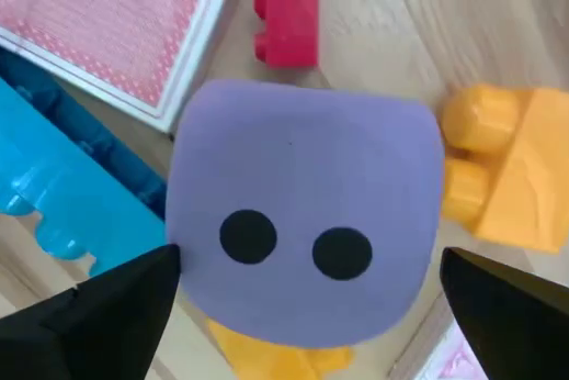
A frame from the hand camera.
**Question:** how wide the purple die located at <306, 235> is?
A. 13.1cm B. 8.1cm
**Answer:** B. 8.1cm

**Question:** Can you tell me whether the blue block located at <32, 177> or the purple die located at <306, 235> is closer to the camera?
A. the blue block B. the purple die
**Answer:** B. the purple die

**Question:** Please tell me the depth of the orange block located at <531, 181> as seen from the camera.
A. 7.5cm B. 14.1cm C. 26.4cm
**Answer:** B. 14.1cm

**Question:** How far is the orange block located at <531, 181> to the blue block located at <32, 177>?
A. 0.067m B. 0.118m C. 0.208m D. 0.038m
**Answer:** C. 0.208m

